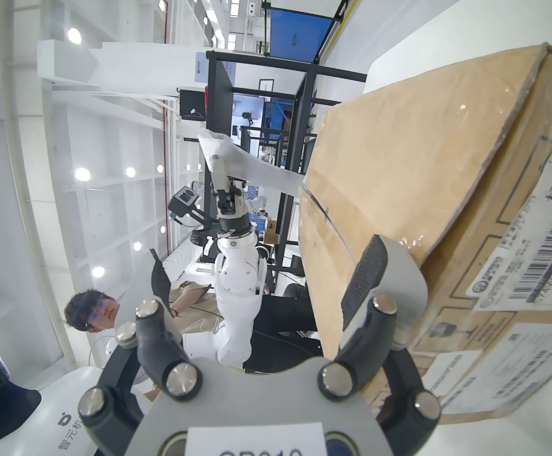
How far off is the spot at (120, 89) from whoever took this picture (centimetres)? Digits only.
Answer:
321.1
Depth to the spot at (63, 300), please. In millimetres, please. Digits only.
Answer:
3347
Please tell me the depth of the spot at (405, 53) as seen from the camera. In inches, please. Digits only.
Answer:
15.1
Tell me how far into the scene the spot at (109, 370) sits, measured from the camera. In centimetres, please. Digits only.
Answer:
6.8
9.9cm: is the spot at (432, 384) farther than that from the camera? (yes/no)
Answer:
yes
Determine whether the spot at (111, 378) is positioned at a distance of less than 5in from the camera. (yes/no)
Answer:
yes
